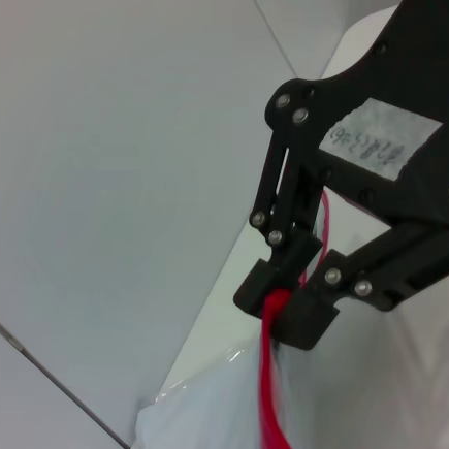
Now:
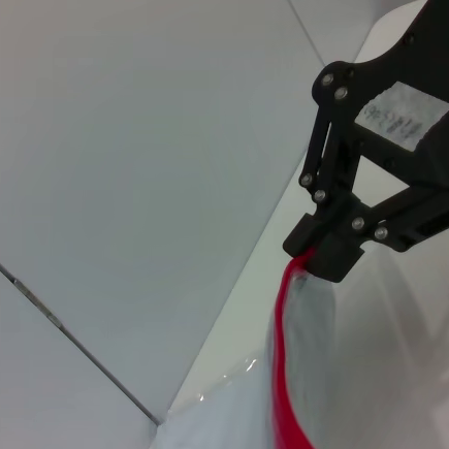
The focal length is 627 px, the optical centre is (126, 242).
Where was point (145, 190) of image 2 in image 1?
[111, 204]
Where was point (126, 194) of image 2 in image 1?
[91, 208]
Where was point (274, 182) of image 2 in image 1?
[245, 192]
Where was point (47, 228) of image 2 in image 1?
[7, 246]
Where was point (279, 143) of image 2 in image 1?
[250, 153]
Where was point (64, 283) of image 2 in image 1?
[25, 304]
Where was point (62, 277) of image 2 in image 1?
[23, 297]
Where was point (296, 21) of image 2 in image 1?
[266, 27]
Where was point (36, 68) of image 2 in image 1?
out of view
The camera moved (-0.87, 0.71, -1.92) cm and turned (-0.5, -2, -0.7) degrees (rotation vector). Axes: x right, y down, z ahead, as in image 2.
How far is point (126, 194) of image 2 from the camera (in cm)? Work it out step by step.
Same point in image 1: (91, 208)
Lens distortion: small
Without the rotation = (91, 208) rotated by (0.5, 2, 0.7) degrees = (113, 202)
Parallax in x = 113 - 126 = -13 px
Pixels from centre = 113 - 126 = -13 px
Depth = (focal length × move right - pixels from centre × move ahead) / parallax = (627 × (-0.87) - (-13) × (-1.92)) / (-13) = (-545.49 - 24.96) / (-13) = -570.45 / (-13) = 43.9 cm
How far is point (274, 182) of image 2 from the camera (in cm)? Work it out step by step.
Same point in image 1: (245, 192)
Lens distortion: small
Without the rotation = (245, 192) rotated by (0.5, 2, 0.7) degrees = (269, 188)
Parallax in y = 188 - 182 = 6 px, too small to triangulate
Estimated depth ≈ 55.8 cm
